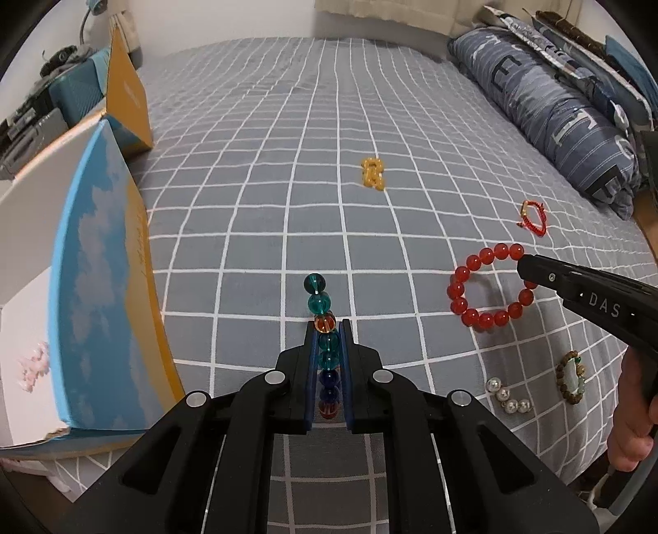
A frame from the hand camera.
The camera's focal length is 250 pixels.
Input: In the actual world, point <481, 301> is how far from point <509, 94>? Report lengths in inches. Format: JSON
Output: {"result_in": 30}
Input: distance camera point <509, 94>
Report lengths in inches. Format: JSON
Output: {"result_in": 19}
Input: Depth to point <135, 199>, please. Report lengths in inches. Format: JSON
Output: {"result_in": 7}
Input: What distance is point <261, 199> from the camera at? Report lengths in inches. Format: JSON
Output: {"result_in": 9}
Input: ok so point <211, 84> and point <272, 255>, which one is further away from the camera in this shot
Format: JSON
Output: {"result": "point <211, 84>"}
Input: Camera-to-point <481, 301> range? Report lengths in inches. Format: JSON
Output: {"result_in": 8}
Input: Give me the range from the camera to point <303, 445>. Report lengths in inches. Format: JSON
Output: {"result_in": 5}
